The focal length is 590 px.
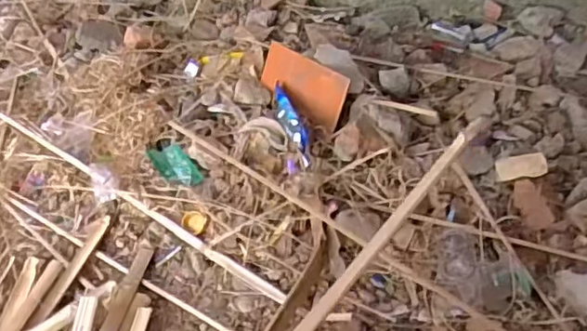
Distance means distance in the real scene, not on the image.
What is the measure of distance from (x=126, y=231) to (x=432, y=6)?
2.848ft

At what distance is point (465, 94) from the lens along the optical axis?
1.195 metres

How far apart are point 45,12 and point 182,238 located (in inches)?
30.72

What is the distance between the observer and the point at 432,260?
0.934 meters

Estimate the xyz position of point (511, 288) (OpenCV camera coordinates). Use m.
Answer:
(0.317, 0.179, 0.865)

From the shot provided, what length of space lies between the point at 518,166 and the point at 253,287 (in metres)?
0.472

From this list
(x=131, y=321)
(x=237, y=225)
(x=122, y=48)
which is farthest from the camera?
(x=122, y=48)

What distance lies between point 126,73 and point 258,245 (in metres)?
0.474

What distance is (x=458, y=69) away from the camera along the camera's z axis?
49.11 inches

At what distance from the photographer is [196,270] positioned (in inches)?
37.51

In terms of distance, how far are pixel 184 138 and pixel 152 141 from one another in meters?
0.059

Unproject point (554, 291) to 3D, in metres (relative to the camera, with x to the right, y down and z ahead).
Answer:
(0.390, 0.188, 0.888)

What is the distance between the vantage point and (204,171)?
1.052 metres

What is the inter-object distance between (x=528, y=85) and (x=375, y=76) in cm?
31.2

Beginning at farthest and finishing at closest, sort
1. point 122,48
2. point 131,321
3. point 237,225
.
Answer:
point 122,48 → point 237,225 → point 131,321

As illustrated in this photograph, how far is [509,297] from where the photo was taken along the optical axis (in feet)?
2.837

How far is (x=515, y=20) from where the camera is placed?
51.87 inches

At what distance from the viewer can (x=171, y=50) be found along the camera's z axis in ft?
4.306

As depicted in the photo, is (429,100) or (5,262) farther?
(429,100)

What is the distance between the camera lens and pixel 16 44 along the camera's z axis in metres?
1.332

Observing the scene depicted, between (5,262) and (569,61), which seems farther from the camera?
(569,61)

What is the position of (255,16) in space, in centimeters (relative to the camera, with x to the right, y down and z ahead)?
(-8.8, -34.8, 138.7)
